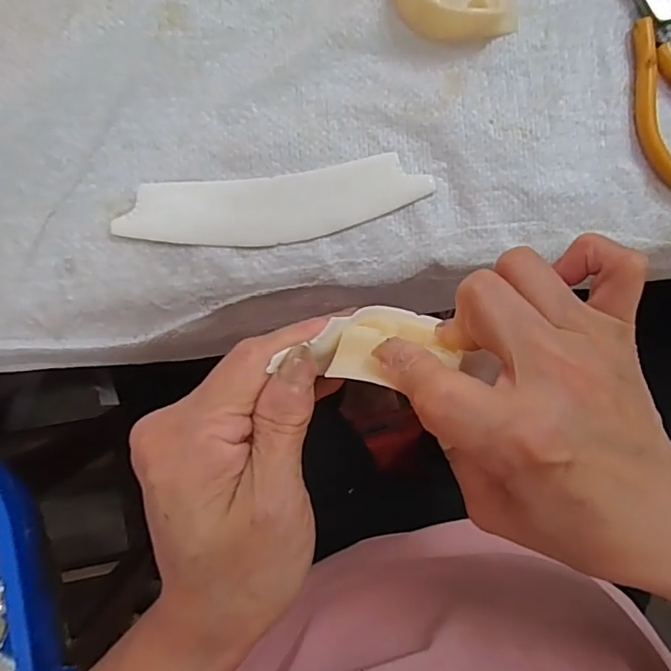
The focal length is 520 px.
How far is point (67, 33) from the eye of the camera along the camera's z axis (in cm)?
25.5

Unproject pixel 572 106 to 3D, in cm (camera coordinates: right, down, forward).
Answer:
(12.6, -12.1, 26.0)

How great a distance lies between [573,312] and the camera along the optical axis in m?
0.174

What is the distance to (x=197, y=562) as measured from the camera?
164mm

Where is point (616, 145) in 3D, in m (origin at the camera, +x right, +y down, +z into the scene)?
(0.149, -0.101, 0.259)

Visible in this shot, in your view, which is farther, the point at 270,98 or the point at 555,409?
the point at 270,98

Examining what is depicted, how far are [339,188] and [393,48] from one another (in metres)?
0.080

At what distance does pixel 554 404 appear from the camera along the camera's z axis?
0.507 feet

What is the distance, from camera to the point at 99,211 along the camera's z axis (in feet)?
0.882

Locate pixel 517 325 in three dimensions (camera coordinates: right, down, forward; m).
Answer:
(0.060, -0.003, 0.166)

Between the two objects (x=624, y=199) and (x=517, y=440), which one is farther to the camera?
(x=624, y=199)

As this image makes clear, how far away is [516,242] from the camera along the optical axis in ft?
0.859

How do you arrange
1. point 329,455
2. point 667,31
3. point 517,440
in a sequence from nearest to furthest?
point 517,440
point 667,31
point 329,455

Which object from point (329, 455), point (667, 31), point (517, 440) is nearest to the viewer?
point (517, 440)

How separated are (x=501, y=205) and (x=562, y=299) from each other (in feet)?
0.340

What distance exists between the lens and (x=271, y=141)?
0.881 ft

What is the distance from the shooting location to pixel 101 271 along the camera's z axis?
0.268 metres

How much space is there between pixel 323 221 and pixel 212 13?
0.387 ft

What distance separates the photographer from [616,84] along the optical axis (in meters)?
0.259

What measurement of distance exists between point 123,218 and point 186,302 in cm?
5.0

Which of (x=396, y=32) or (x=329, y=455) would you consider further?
(x=329, y=455)

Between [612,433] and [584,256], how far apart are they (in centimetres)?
6.3
